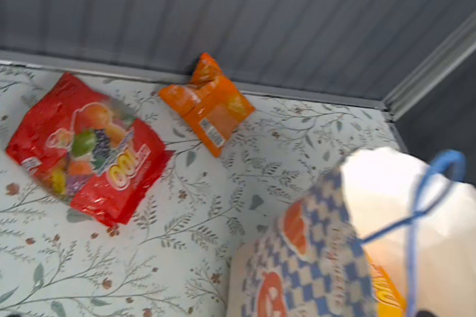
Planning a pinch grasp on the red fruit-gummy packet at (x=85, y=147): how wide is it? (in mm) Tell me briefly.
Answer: Best guess: 173 mm.
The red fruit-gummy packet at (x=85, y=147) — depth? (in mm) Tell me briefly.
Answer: Estimated at 462 mm.
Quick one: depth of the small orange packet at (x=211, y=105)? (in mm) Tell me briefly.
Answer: About 611 mm.
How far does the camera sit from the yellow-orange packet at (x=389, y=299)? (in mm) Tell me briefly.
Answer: Depth: 376 mm.
